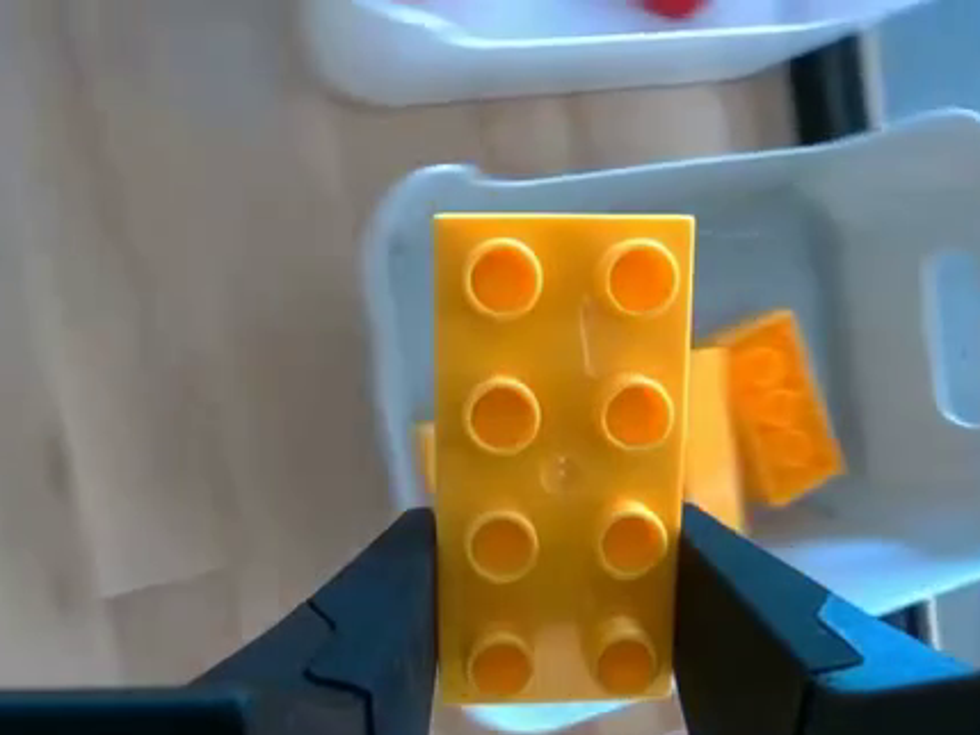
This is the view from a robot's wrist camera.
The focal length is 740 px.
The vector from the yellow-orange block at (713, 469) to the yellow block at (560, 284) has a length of 17.2 centimeters.
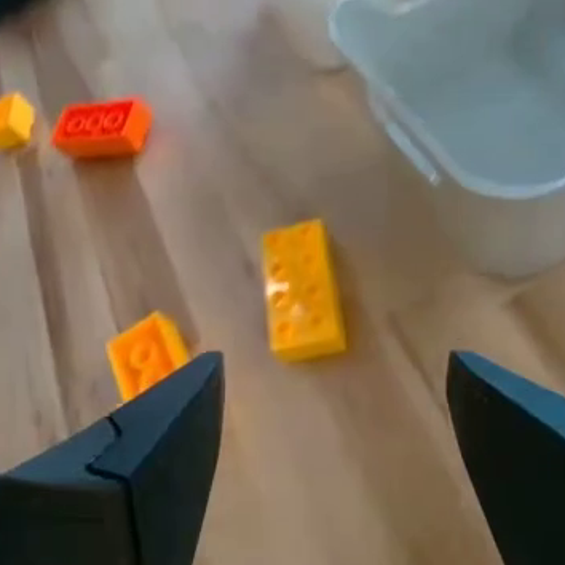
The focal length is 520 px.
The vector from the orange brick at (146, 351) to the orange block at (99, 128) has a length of 17.5 centimeters.
